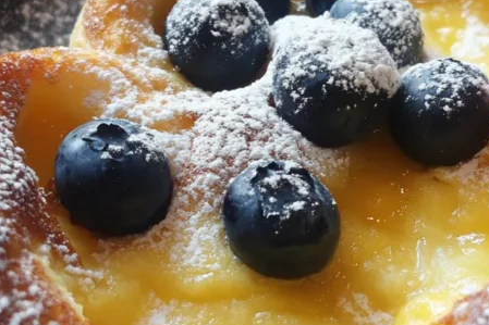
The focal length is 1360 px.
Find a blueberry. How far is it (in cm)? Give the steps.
Pixel: (332, 80)
Edges: (293, 19), (366, 135)
Size in pixels = √((366 − 293)² + (135 − 19)²) = 137 px
Physical size ≈ 1.7 cm
Depth = focal length × physical size / size in pixels = 1360 × 1.7 / 137 = 16.9 cm
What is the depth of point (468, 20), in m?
0.199
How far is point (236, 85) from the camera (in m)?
0.183
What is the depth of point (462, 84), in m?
0.172
